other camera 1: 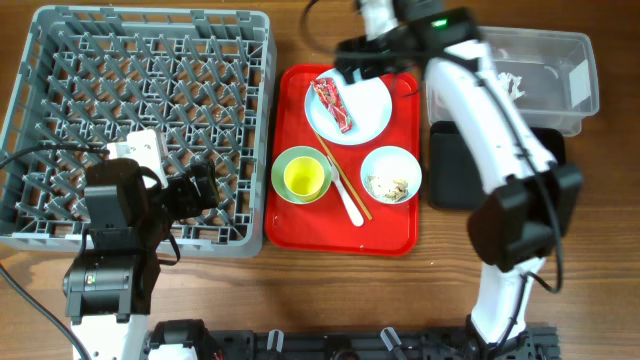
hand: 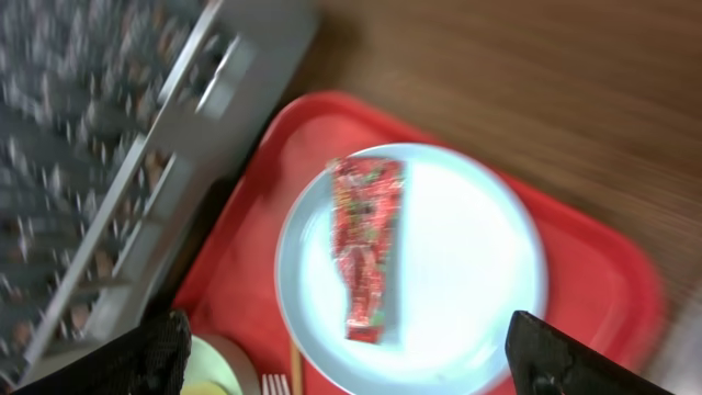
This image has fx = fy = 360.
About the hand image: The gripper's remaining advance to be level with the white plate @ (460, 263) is 141 mm.
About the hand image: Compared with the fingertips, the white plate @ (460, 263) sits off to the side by 81 mm to the right.
